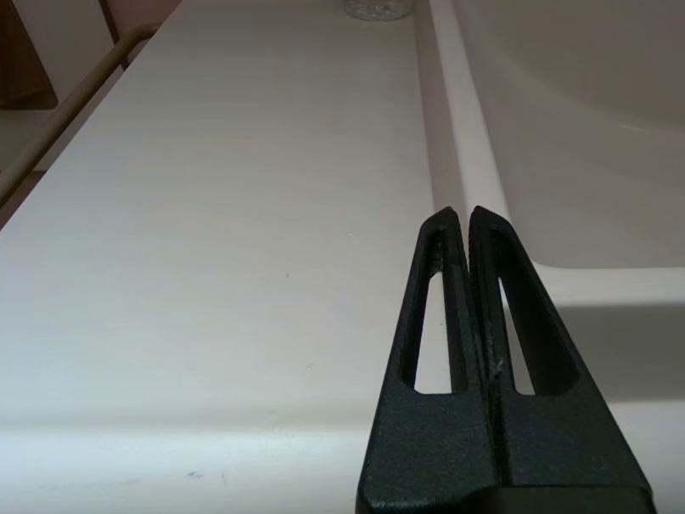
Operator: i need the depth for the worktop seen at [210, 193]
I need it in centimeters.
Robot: 31.8
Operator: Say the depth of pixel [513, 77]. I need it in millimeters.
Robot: 433
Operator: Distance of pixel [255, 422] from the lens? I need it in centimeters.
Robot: 21.0
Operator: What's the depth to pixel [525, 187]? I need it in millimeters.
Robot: 351
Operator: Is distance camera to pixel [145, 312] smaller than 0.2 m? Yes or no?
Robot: No.
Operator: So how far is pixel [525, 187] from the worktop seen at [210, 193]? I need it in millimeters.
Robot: 197
